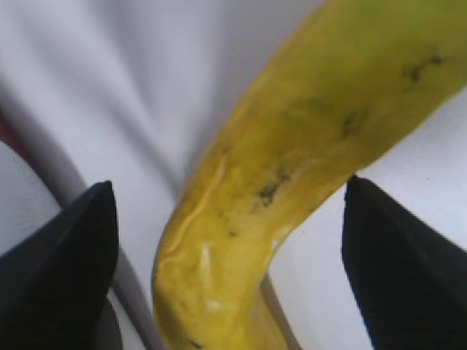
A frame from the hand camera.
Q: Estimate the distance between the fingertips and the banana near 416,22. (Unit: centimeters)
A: About 6.7 centimeters straight-line.
